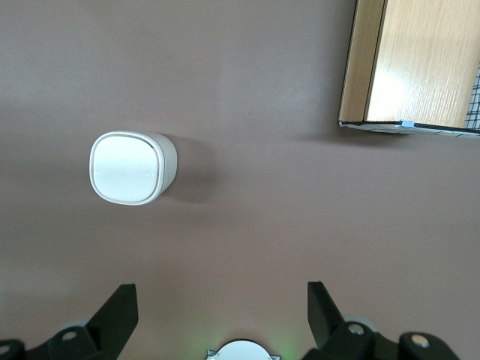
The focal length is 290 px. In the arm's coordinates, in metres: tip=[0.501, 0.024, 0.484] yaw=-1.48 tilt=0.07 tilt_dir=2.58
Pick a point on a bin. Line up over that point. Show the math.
Bin: at (133, 169)
Spot straight below the gripper: (249, 164)
Offset right in the picture ≈ -0.201 m
Offset up in the picture ≈ 0.013 m
Picture right, in the arm's axes = (cos(yaw), sin(yaw)) = (cos(-1.48), sin(-1.48)) = (0.091, -0.996)
Picture up, in the arm's axes = (-sin(yaw), cos(yaw)) = (0.996, 0.091)
Move = offset right * picture right + offset up * picture up = -0.201 * (0.091, -0.996) + 0.013 * (0.996, 0.091) = (-0.005, 0.201) m
New position = tip + move = (0.501, 0.024) + (-0.005, 0.201) = (0.496, 0.225) m
Distance to move = sqrt((-0.005)^2 + 0.201^2) = 0.201 m
Lined up already (within 0.02 m)? 0.201 >= 0.02, so no
